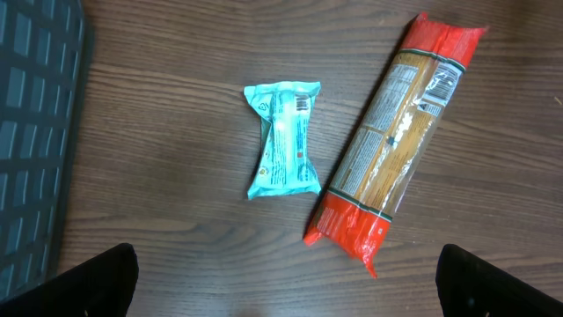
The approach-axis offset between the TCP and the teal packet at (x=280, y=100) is 9.0 inches.
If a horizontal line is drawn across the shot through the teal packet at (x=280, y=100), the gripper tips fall below it.
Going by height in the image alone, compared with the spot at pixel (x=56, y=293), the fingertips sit higher.
